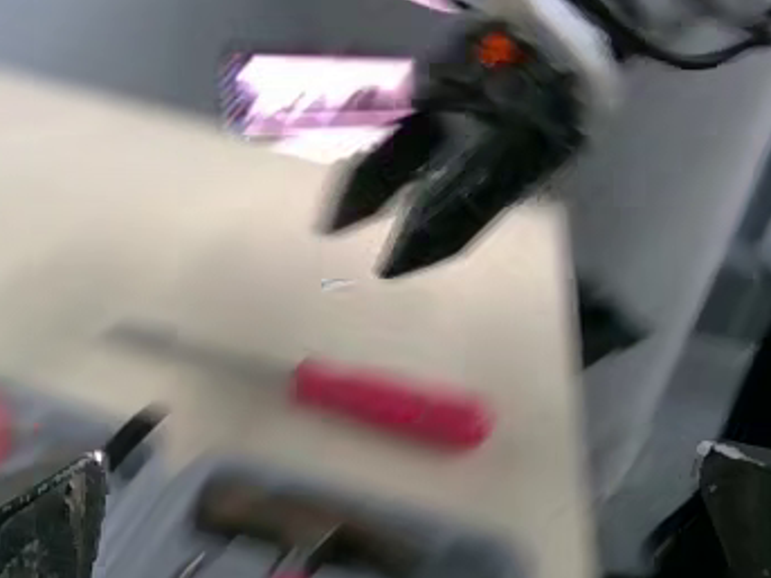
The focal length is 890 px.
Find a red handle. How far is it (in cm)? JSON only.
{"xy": [434, 414], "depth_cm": 36.7}
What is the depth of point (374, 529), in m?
0.281
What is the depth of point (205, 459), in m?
0.293
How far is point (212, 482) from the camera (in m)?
0.284
